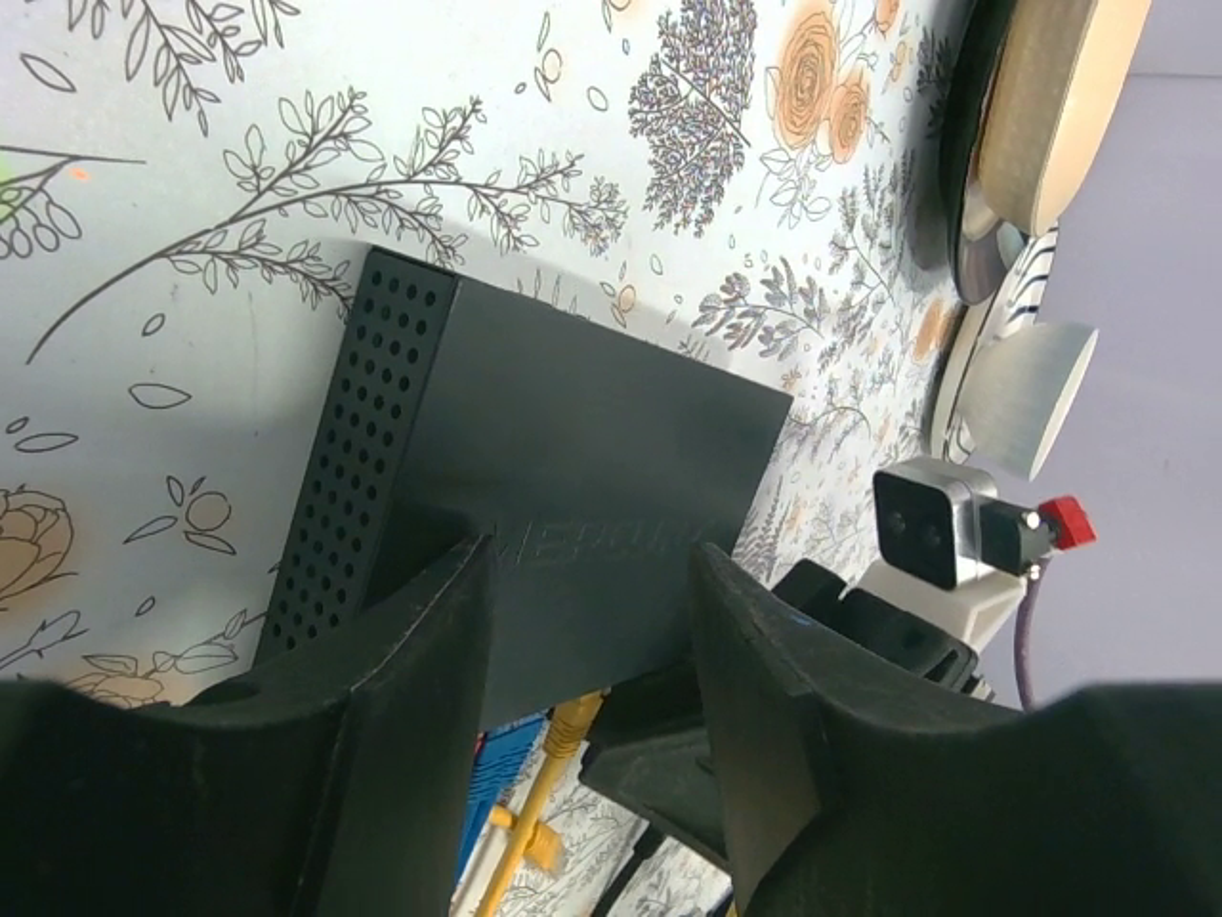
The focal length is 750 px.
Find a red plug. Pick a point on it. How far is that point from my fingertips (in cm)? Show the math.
Where the fingertips would meet: at (588, 556), depth: about 14.9 cm
Red plug: at (1072, 524), depth: about 25.9 cm
Forward = object depth - fingertip depth = 25.9 - 14.9 = 11.0 cm
Right of the fingertips: about 16.8 cm
Down from the fingertips: about 0.3 cm
Distance = sqrt(forward^2 + right^2 + down^2) = sqrt(11.0^2 + 16.8^2 + 0.3^2) = 20.1 cm
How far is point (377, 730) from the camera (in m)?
0.07
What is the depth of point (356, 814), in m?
0.07
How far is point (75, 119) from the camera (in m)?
0.09
